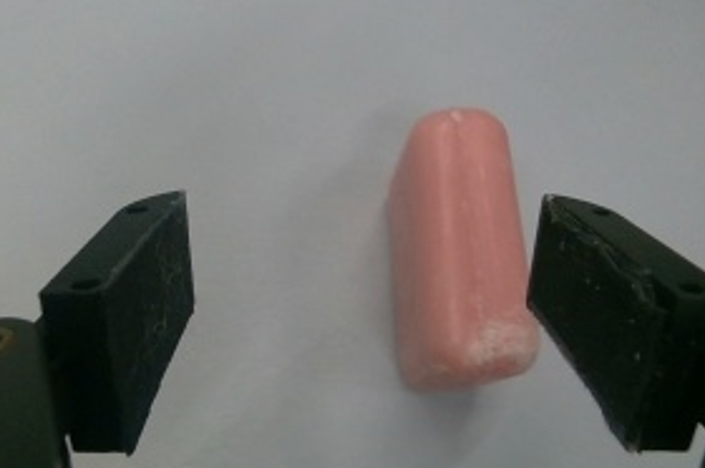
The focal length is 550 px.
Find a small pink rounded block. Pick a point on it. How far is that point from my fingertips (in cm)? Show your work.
Where the fingertips would meet: at (351, 220), depth ≈ 10.8 cm
Small pink rounded block: at (467, 328), depth ≈ 13.6 cm
Ahead = object depth - fingertip depth = 13.6 - 10.8 = 2.8 cm
Right of the fingertips ≈ 3.0 cm
Down from the fingertips ≈ 2.6 cm
Straight-line distance = √(ahead² + right² + down²) = √(2.8² + 3.0² + 2.6²) = 4.9 cm
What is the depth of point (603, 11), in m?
0.239
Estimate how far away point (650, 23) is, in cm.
23.9
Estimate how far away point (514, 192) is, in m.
0.154
